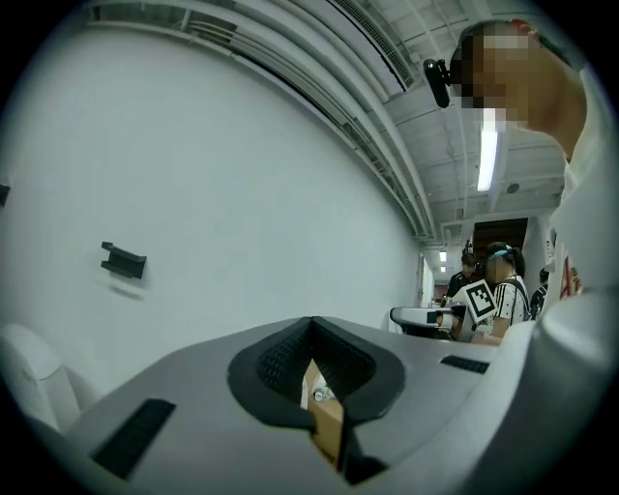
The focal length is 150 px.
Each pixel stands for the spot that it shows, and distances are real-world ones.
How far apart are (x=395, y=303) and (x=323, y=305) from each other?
56.63 inches

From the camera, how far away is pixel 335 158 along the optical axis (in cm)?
116.8

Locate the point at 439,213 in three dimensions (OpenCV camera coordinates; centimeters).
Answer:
(238.2, -62.4, 211.0)

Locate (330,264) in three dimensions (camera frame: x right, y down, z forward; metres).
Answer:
(0.150, 0.121, 1.014)

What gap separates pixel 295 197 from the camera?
87.0cm

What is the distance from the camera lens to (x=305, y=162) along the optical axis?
943mm

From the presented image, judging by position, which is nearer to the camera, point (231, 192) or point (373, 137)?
point (231, 192)

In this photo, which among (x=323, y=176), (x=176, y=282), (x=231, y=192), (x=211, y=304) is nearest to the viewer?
(x=176, y=282)

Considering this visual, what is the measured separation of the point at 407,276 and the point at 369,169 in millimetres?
1830

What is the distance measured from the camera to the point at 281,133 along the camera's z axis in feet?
2.729

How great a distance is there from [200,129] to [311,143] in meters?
0.780

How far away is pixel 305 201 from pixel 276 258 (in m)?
0.415

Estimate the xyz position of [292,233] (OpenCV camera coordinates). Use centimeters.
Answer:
(-9.4, -8.0, 83.8)

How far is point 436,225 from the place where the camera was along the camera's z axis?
92.75 inches

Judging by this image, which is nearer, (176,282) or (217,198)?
(176,282)

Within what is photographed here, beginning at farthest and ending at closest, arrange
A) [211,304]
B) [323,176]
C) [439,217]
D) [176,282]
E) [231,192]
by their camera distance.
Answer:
[439,217]
[323,176]
[231,192]
[211,304]
[176,282]

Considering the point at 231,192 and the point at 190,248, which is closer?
the point at 190,248

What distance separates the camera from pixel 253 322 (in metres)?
0.650

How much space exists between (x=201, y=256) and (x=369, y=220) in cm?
144.6

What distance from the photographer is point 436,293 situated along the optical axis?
3267mm

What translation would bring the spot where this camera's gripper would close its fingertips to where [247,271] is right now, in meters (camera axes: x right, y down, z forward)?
(-0.300, 0.060, 0.548)

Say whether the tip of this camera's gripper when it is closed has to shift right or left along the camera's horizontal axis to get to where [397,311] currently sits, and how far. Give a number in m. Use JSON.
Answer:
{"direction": "right", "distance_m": 0.157}

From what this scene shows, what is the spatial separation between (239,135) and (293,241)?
2.239 feet

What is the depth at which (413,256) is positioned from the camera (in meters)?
2.494

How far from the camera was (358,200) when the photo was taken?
1327mm

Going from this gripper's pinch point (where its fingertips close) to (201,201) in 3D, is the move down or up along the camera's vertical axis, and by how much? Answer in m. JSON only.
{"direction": "up", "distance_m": 0.255}

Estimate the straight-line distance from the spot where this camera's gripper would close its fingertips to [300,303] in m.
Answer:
0.773
